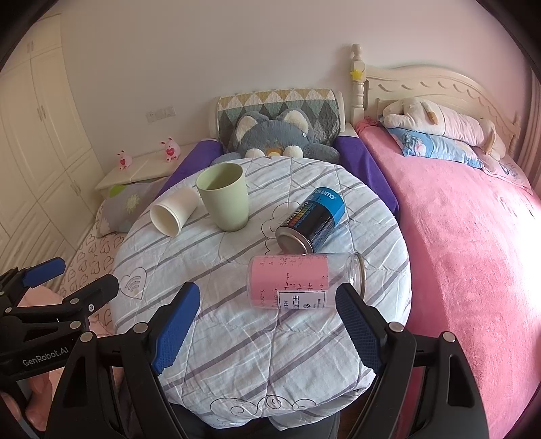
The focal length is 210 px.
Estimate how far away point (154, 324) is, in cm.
7.4
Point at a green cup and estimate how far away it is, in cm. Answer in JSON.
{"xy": [232, 208], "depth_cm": 32.6}
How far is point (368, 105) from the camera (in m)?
0.979
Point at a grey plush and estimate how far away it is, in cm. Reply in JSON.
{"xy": [269, 133], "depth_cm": 92.3}
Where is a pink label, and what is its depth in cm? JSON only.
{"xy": [277, 276], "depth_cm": 22.6}
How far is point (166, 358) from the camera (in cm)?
6.7
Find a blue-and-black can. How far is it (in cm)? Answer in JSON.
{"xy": [303, 233], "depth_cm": 27.0}
